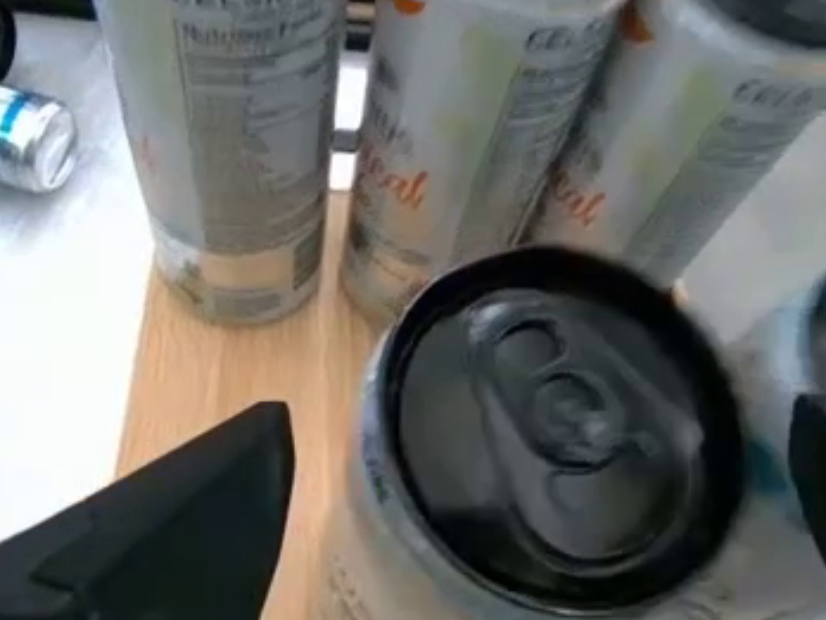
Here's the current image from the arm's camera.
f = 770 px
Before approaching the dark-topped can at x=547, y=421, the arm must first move 0.1 centimeters right and 0.4 centimeters up.
